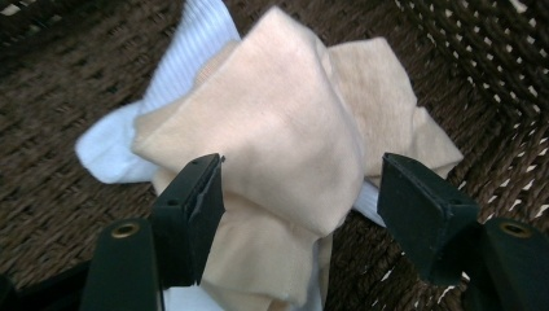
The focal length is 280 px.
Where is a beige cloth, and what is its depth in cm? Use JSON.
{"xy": [299, 106], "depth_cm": 9.7}
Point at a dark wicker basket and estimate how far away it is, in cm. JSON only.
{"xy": [83, 48], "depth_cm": 16.2}
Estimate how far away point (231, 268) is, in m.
0.099
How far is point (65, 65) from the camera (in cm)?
15.9
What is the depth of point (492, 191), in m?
0.158
